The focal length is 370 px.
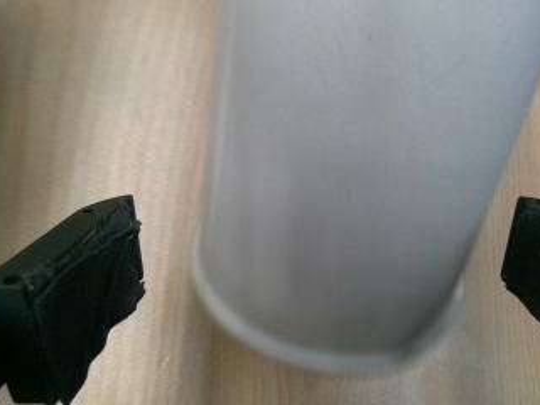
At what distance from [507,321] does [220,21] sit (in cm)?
18.0

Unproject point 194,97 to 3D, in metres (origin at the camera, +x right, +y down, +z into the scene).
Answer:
(-0.032, -0.045, 0.157)

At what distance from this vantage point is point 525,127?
0.550 feet

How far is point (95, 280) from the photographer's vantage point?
6.6cm

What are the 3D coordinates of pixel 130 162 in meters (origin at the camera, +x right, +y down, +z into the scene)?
(-0.056, -0.016, 0.149)

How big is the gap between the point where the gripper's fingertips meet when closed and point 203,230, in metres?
0.052

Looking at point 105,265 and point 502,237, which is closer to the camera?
point 105,265

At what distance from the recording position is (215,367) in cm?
13.7

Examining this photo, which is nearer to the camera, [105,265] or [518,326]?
[105,265]

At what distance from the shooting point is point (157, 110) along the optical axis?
0.154m

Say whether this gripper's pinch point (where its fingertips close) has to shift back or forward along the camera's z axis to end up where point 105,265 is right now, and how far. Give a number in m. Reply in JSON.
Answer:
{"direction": "back", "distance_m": 0.044}

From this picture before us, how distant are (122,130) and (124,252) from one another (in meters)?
0.092

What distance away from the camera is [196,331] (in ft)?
0.457

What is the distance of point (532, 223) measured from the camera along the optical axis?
0.230 ft

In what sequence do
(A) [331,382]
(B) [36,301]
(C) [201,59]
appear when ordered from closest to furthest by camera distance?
(B) [36,301] < (A) [331,382] < (C) [201,59]

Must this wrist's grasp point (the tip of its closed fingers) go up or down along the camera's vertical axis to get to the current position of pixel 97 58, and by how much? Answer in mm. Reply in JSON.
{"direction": "up", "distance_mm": 68}

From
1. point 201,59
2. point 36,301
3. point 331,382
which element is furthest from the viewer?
point 201,59

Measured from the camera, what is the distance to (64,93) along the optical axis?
15.2 centimetres

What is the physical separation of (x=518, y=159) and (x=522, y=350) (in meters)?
0.084

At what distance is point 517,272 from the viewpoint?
0.246 feet

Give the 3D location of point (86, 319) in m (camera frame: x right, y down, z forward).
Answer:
(-0.032, 0.021, 0.065)

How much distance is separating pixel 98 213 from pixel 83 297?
16 millimetres

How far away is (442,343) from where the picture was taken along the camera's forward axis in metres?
0.146

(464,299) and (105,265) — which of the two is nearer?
(105,265)

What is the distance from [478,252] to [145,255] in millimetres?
138

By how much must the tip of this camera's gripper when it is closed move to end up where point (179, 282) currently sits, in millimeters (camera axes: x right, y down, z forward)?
(-49, 24, 30)

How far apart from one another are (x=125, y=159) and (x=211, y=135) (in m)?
0.036
